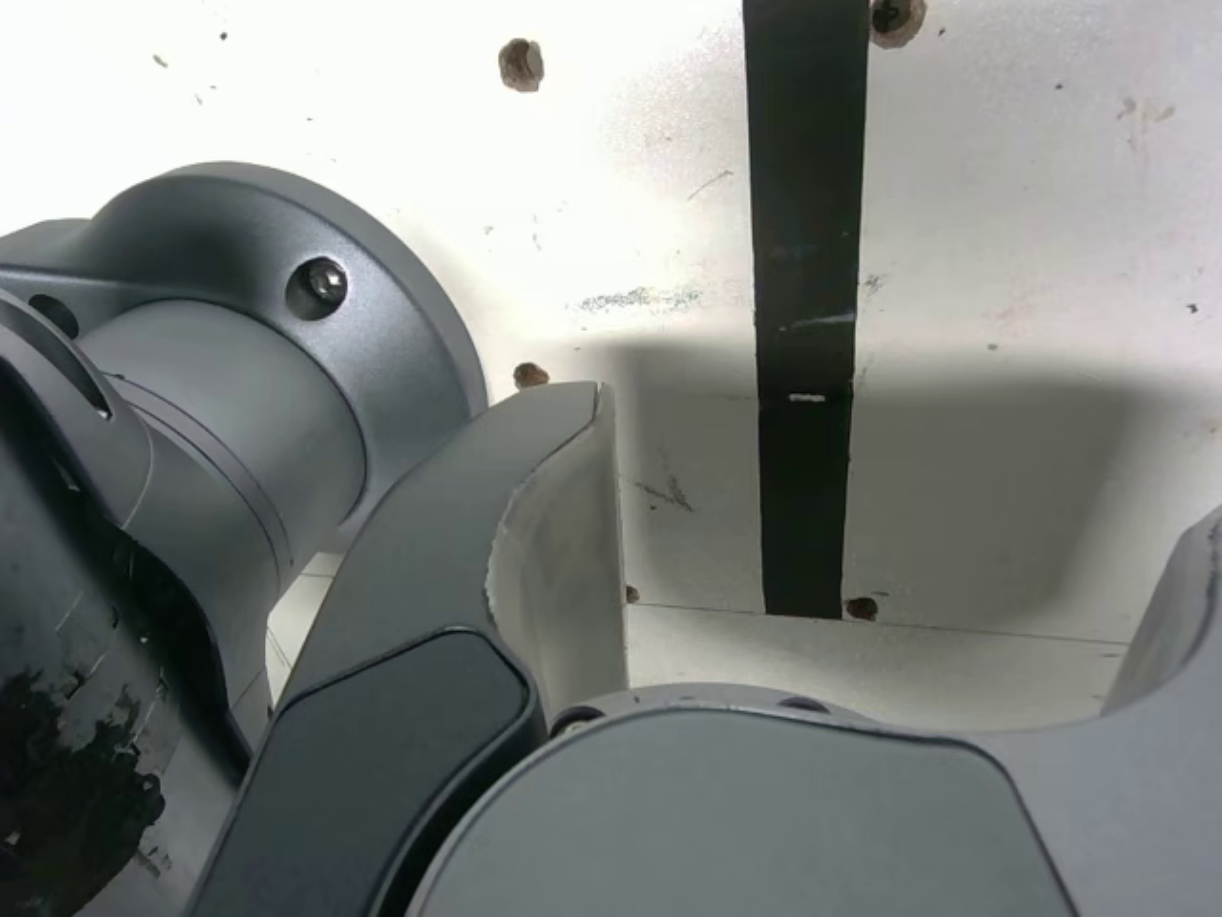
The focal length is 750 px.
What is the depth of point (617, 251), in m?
0.15
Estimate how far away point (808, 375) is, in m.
0.16
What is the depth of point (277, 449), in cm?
14.5
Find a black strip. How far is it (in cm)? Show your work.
Location: (806, 304)
Edges: (755, 309), (856, 309)
Size in the image = 856 - 755 = 101 px
Physical size ≈ 2.0 cm
Depth = focal length × physical size / size in the image = 750 × 2.0 / 101 = 14.9 cm
